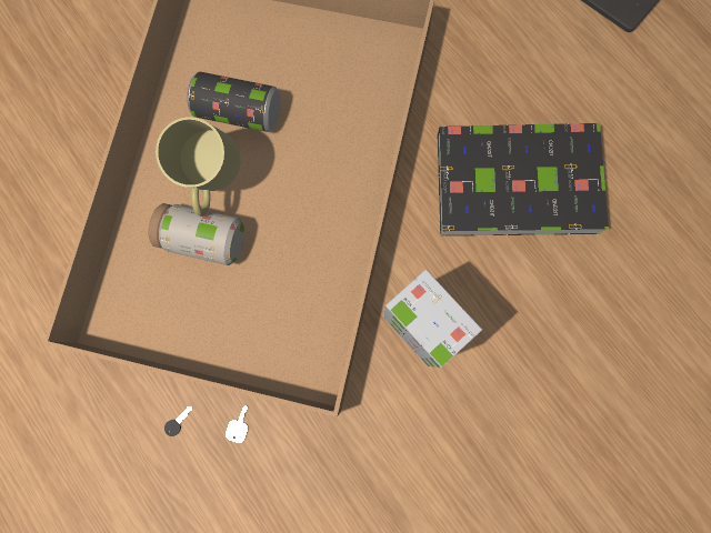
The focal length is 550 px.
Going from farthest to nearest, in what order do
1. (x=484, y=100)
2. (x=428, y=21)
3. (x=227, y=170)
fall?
(x=484, y=100), (x=428, y=21), (x=227, y=170)

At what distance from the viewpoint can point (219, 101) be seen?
2.566 feet

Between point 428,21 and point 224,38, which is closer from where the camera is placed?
point 428,21

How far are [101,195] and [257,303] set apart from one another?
265 millimetres

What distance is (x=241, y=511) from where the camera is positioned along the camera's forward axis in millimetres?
748

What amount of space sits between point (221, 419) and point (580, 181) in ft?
1.987

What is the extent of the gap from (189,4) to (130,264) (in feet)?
1.405

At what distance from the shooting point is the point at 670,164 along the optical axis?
80.4cm

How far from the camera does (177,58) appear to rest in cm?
86.5

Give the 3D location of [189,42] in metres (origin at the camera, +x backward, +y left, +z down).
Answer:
(-0.869, 0.263, -0.354)

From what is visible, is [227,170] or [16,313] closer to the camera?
[227,170]

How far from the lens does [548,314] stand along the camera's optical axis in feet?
2.542

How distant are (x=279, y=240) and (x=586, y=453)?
51.8 centimetres

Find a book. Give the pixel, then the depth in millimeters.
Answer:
(521,180), 778 millimeters

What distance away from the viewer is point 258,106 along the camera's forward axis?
0.776 m

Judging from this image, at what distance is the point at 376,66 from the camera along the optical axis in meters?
0.848

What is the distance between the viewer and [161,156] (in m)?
0.712

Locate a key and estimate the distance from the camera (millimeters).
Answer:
[238, 429], 763 millimeters

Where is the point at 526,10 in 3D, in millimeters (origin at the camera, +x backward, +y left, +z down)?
(-856, -266, -400)

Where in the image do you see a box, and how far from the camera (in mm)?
[430,320], 604 mm
